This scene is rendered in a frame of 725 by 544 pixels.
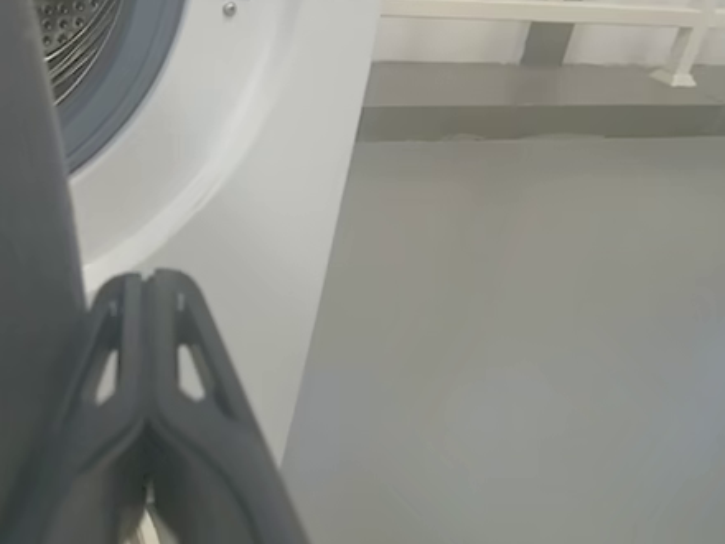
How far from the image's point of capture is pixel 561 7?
5.252 ft

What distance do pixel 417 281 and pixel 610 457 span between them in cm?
31.2

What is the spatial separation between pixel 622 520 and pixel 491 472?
0.372 ft

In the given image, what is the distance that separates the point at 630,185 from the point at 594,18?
369 millimetres

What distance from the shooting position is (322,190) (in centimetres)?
56.5

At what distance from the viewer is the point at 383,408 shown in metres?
0.88

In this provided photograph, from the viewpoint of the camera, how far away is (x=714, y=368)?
3.509ft

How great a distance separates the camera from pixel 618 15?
1645mm

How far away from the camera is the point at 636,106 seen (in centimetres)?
164.5

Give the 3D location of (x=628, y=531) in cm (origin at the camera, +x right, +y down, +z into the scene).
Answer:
(22.1, 22.1, 81.7)

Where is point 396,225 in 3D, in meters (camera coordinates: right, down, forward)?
(0.044, -0.067, 1.223)

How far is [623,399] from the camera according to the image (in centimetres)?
98.1

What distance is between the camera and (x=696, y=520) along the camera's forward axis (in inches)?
33.50

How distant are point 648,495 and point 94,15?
672mm

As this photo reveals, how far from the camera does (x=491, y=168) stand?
1.45 metres

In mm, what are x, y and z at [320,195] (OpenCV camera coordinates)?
(-29, -51, 567)
